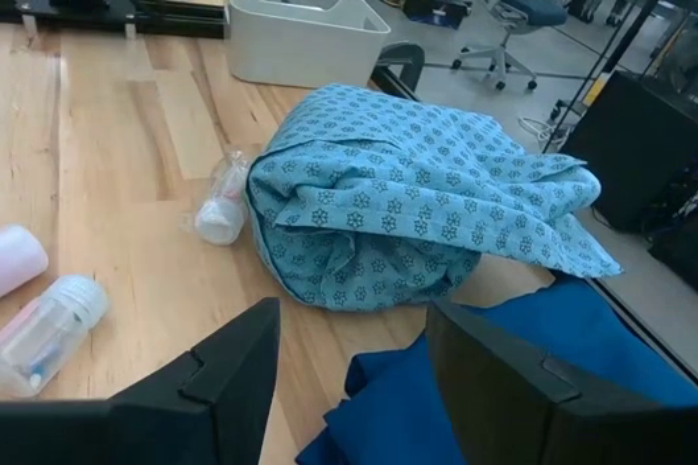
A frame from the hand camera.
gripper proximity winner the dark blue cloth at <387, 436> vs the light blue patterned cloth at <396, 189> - the dark blue cloth
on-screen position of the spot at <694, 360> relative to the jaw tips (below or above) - below
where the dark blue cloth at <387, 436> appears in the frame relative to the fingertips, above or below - below
